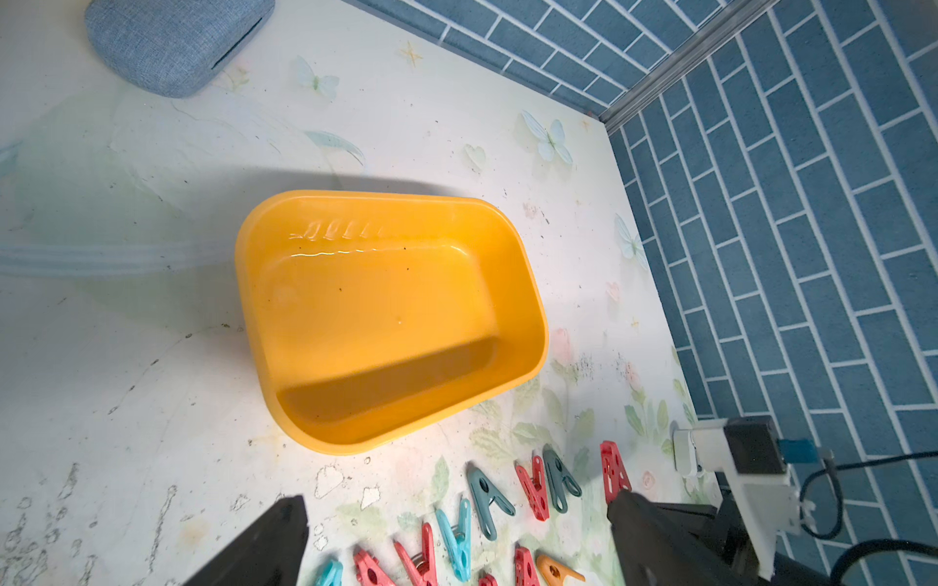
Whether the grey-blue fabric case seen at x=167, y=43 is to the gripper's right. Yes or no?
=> No.
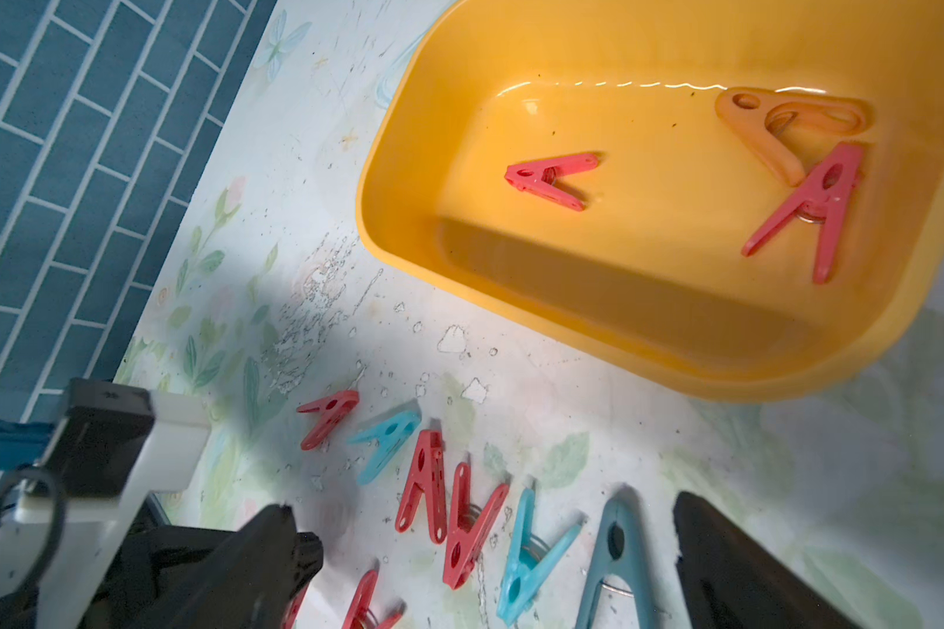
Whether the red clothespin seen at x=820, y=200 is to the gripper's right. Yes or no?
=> Yes.
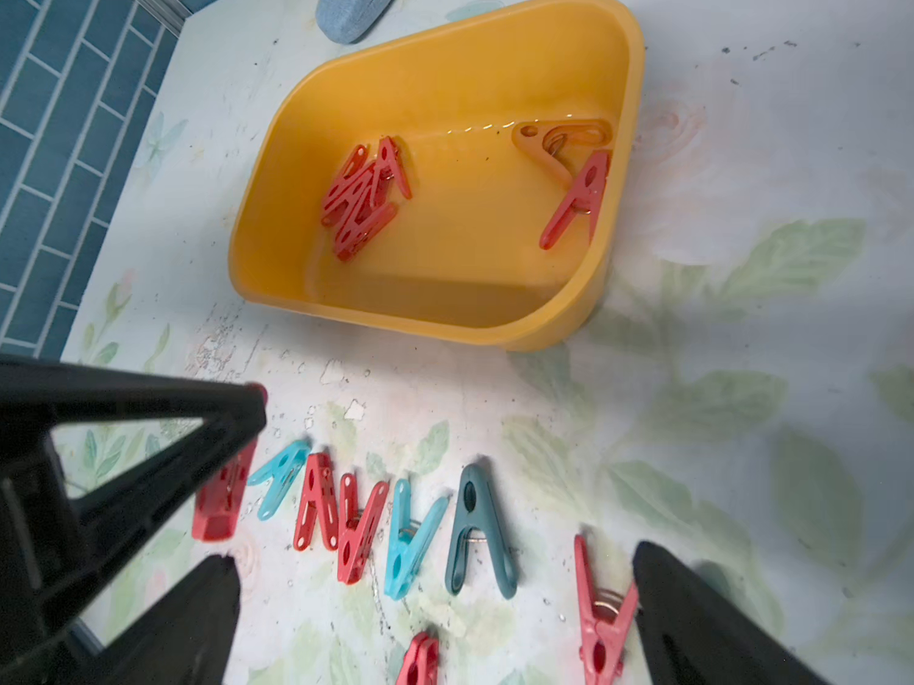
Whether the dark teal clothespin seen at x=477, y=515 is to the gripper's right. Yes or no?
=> Yes.
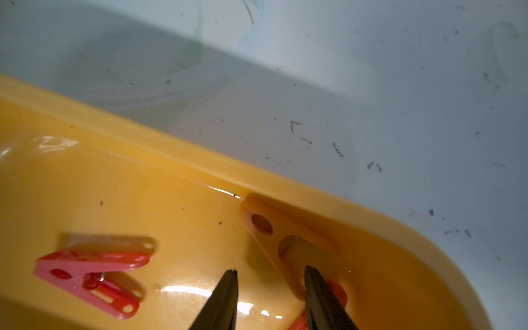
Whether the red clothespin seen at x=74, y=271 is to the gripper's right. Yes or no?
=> No.
